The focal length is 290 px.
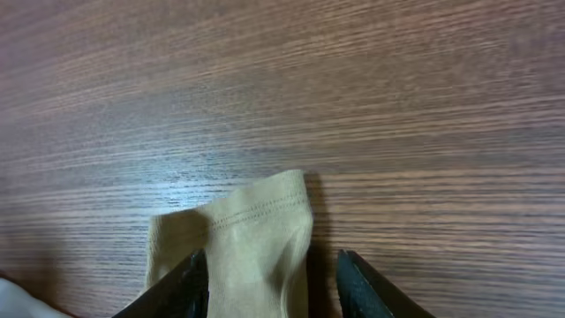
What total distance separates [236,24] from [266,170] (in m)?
0.083

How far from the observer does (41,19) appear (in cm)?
21.7

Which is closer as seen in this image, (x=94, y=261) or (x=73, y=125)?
(x=94, y=261)

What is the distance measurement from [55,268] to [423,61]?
0.214 m

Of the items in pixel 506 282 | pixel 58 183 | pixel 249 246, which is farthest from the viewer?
pixel 58 183

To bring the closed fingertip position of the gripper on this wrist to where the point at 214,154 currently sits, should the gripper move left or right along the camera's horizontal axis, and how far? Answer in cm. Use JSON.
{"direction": "left", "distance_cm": 3.1}

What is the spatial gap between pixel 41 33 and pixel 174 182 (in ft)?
0.588

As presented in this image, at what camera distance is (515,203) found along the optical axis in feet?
0.317

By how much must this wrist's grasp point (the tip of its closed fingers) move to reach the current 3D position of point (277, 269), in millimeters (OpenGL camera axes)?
(-1, -10, -20)

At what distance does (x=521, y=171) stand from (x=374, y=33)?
78mm

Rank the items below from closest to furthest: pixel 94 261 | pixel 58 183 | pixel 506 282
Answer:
1. pixel 506 282
2. pixel 94 261
3. pixel 58 183

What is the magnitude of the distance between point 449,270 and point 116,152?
169 millimetres

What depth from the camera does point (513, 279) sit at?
0.303ft

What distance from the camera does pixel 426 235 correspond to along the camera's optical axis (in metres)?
0.103

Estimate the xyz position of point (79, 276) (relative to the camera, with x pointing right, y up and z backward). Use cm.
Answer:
(-10.7, -6.3, -15.1)

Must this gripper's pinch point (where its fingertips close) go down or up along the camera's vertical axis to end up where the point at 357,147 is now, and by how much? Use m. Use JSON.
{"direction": "up", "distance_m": 0.039}

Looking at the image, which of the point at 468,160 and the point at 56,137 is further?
the point at 56,137

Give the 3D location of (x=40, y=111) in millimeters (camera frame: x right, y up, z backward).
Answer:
(-163, 32, -193)

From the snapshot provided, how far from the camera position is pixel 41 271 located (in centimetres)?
16.0

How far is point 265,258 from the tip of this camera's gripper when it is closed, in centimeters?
2.5

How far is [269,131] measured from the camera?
5.23 inches

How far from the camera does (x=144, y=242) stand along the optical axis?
5.59 inches

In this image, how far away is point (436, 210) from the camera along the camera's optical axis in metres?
0.104

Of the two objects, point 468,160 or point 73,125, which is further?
point 73,125

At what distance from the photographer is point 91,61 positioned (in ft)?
0.613

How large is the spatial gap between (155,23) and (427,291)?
0.196 m

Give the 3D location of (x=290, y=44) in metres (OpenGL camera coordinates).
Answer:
(0.005, 0.055, -0.139)
